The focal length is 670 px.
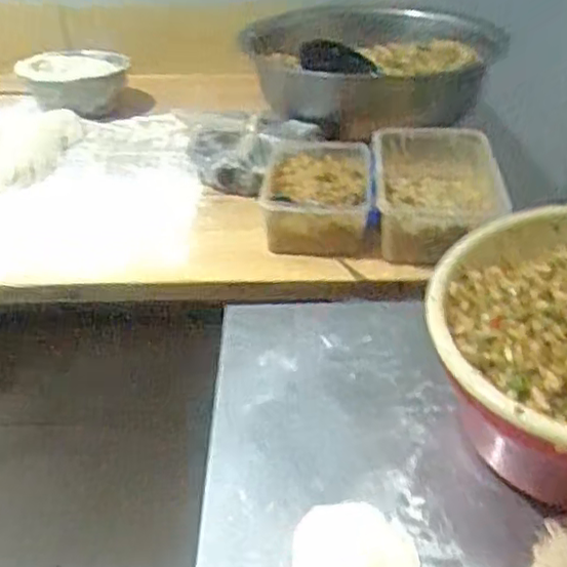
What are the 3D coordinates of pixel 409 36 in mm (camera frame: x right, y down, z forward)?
(238, -465, 1264)

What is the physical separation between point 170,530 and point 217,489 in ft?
2.66

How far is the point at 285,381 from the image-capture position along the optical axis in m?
0.65

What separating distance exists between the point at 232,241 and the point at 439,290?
448mm

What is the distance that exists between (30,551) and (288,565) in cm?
105.3

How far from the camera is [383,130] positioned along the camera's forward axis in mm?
1036

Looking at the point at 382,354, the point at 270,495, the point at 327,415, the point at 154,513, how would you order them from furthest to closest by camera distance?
the point at 154,513 → the point at 382,354 → the point at 327,415 → the point at 270,495

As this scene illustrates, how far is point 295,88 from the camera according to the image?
111.7 centimetres

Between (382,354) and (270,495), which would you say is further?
(382,354)

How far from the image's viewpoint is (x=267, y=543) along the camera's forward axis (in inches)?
19.88

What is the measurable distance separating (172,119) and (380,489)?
850mm

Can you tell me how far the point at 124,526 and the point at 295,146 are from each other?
0.81m

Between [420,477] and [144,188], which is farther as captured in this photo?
[144,188]

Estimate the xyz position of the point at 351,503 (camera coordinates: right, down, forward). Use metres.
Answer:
(0.054, 0.177, 0.528)

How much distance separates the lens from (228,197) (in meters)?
1.06

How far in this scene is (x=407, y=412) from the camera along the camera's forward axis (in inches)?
23.78

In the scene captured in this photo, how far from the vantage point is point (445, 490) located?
21.20 inches

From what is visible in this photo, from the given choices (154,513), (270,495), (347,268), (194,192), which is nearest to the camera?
(270,495)

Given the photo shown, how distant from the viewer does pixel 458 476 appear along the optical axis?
0.55m

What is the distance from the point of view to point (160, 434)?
3.958ft

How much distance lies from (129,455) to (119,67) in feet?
2.44

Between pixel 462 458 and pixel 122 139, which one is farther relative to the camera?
pixel 122 139

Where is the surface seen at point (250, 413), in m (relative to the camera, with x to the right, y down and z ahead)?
(-0.031, 0.122, 0.620)
